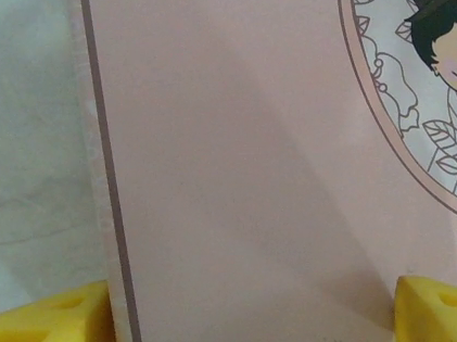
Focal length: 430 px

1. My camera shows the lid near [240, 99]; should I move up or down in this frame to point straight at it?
up
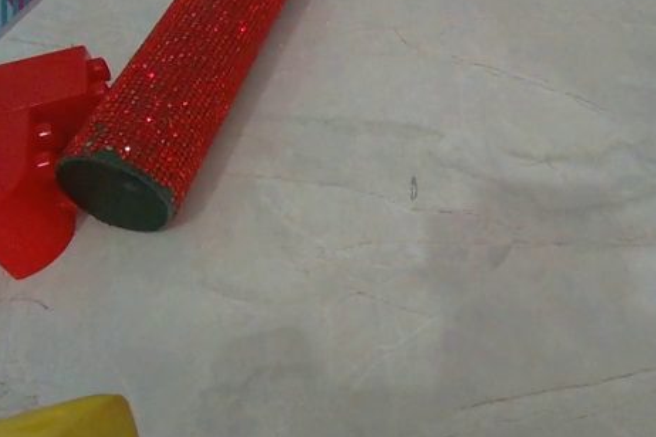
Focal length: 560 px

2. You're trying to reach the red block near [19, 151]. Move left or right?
left
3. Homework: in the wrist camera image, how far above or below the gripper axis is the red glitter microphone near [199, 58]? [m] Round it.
up: 0.04 m
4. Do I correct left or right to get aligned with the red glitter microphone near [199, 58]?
left
